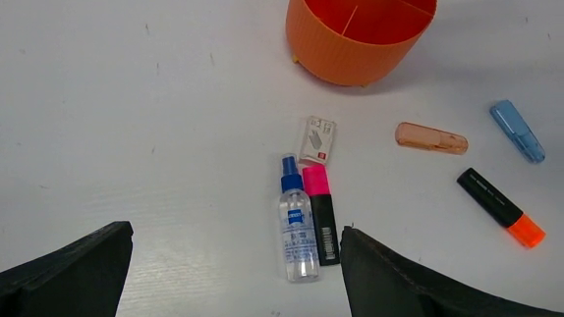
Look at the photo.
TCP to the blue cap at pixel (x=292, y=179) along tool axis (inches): 7.1
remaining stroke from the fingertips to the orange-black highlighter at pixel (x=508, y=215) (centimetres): 16.4
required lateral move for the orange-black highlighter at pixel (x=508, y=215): right
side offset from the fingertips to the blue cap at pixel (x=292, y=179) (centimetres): right: 4.8
